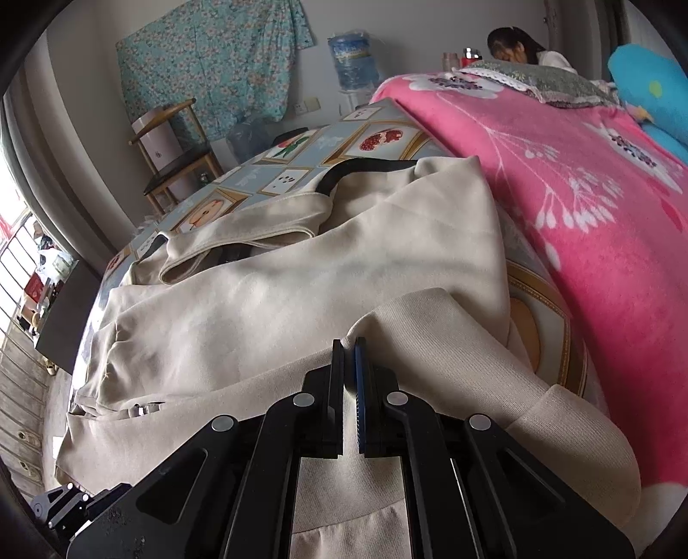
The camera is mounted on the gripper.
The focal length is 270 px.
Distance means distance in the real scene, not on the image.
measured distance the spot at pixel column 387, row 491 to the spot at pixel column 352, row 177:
26 centimeters
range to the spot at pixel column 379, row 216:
21 centimeters
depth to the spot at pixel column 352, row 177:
25 centimeters
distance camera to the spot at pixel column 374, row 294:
16 centimeters
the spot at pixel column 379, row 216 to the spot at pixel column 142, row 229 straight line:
164 centimeters
